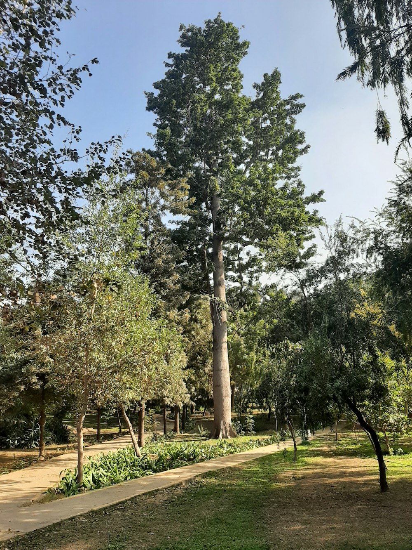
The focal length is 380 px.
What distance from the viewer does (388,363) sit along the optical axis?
8008 millimetres

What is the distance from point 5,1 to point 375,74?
552cm

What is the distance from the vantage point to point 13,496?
9445 mm

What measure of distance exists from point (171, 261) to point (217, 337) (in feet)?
15.1

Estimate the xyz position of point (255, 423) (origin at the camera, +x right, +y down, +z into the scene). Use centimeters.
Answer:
(387, 1159, 2956)

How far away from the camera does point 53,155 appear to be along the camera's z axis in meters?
4.43

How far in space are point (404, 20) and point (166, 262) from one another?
1399 centimetres

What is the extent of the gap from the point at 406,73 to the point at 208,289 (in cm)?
1667

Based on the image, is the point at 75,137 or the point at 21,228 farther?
the point at 75,137

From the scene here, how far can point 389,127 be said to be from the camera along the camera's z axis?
21.8 feet

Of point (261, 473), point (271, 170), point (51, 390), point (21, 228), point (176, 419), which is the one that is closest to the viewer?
point (21, 228)

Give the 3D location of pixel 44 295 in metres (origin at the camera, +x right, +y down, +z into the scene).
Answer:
(-2.16, 0.28, 5.07)

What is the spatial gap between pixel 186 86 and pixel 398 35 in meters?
17.7

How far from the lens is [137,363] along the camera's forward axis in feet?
33.4

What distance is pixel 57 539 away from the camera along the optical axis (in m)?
5.50

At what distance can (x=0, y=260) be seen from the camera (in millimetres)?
6176

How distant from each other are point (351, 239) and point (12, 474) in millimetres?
13844

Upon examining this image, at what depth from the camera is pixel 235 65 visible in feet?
74.8

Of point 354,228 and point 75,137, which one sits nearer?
point 75,137

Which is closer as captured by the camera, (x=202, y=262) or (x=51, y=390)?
(x=51, y=390)

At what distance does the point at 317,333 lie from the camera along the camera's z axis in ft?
27.5

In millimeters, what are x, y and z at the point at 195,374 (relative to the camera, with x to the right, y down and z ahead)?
(-668, 6547, 25125)

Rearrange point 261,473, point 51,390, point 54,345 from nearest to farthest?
point 54,345
point 261,473
point 51,390
